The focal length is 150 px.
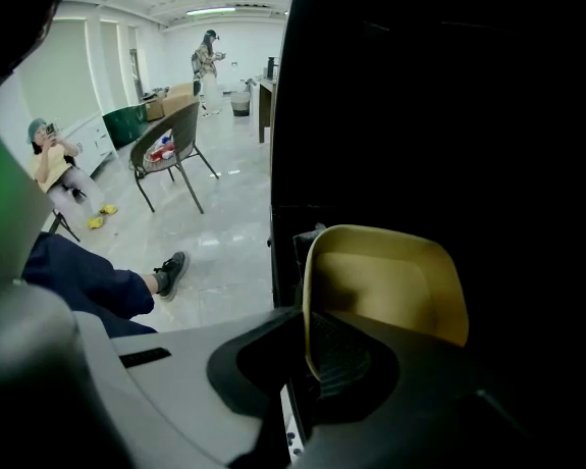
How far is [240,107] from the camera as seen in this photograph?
2189mm

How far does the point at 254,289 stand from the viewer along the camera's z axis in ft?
2.519

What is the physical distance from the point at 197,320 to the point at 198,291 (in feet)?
0.498

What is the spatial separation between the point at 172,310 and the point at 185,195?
86.3 cm

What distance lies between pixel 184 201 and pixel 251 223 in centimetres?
59.7

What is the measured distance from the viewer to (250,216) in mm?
1028

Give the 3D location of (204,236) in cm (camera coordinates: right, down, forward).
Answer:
(-56.1, 0.9, 91.5)

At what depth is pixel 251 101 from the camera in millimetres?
2135

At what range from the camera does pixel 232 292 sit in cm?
74.8

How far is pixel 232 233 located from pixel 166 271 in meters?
0.437

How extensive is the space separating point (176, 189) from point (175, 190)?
0.012 meters

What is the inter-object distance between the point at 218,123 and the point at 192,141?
5.926 feet

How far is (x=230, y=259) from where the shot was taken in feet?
2.780

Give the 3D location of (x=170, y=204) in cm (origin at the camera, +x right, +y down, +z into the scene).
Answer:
(-95.8, -23.1, 103.8)

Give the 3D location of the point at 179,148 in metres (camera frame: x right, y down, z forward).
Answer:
(-0.646, -0.479, 0.707)

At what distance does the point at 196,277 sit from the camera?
76.9 cm

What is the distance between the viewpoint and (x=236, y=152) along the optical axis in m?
1.517

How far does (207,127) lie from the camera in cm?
195.6
